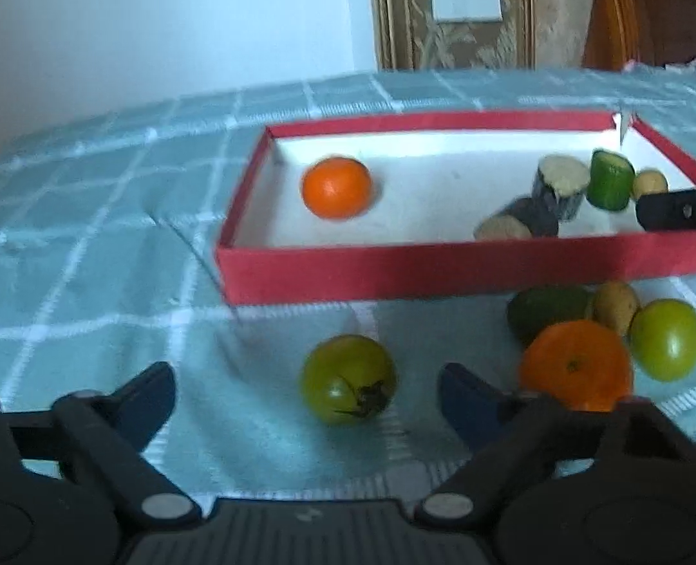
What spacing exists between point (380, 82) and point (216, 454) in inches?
21.64

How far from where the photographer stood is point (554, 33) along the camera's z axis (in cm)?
102.2

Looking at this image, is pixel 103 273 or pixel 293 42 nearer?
pixel 103 273

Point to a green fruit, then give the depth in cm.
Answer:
(667,338), 16.2 cm

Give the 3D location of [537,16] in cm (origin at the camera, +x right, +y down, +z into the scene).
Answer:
(47.9, -63.9, 98.0)

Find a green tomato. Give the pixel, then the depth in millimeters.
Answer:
[349,379], 161 millimeters

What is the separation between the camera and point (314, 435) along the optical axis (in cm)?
17.3

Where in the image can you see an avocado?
(546, 309)

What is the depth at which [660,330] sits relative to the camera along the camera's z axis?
0.165 meters

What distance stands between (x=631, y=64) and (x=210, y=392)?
1218 millimetres

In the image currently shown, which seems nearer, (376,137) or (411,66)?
(376,137)

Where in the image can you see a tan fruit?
[615, 305]

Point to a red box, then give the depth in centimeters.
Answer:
(451, 266), 22.0 centimeters

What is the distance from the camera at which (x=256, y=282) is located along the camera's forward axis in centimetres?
22.7

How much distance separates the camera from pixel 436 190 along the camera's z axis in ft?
1.063

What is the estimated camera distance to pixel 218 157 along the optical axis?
0.413 meters

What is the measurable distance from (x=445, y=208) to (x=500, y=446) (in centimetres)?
23.9

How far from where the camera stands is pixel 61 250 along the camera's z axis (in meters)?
0.294

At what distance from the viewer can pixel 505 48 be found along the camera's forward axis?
93.3 centimetres

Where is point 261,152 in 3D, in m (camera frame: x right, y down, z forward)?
(-0.062, -0.094, 0.337)

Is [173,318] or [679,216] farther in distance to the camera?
[173,318]

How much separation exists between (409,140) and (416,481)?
0.286m
